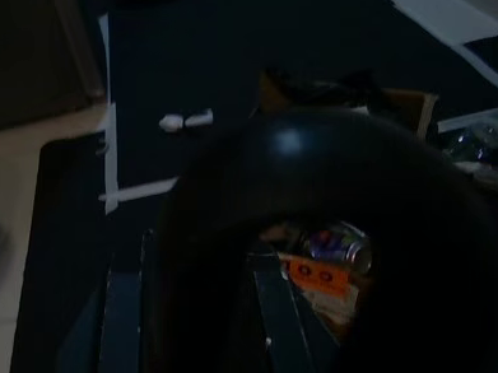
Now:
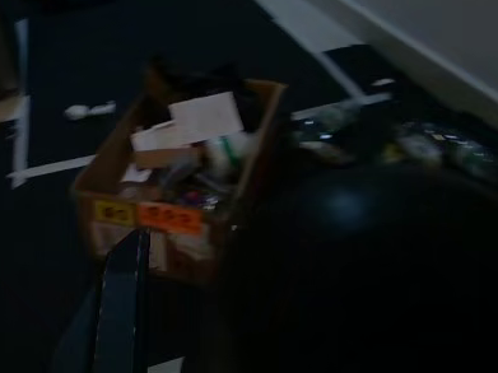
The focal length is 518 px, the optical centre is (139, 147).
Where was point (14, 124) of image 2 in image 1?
[103, 136]
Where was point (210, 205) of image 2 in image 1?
[351, 253]
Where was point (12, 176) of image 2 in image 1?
[104, 198]
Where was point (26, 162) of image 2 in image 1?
[116, 182]
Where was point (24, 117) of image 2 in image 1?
[112, 129]
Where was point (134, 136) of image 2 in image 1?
hidden
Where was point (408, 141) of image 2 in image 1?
out of view
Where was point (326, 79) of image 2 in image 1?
[474, 79]
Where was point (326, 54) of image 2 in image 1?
[469, 46]
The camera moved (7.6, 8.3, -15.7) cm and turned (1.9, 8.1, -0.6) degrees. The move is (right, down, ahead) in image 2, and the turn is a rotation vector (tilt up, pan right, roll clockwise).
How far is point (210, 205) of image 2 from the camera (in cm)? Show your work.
In image 1: (351, 253)
Lens distortion: small
With the camera's turn undone = (351, 253) rotated by (-1.9, -8.1, 0.6) degrees = (270, 268)
Disparity in y = 268 - 205 = 63 px
Pixels from centre = 268 - 147 = 121 px
Depth = (focal length * move down - pixels from centre * move ahead) / disparity = (518 * 8.3 - 121 * (-15.7)) / 63 = (4299.4 - (-1899.7)) / 63 = 6199.1 / 63 = 98.4 cm
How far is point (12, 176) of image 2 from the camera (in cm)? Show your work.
In image 1: (104, 198)
Lens distortion: small
With the camera's turn undone = (104, 198) rotated by (-1.9, -8.1, 0.6) degrees = (28, 216)
Disparity in y = 216 - 176 = 40 px
Pixels from centre = 216 - 147 = 69 px
Depth = (focal length * move down - pixels from centre * move ahead) / disparity = (518 * 8.3 - 69 * (-15.7)) / 40 = (4299.4 - (-1083.3)) / 40 = 5382.7 / 40 = 134.6 cm
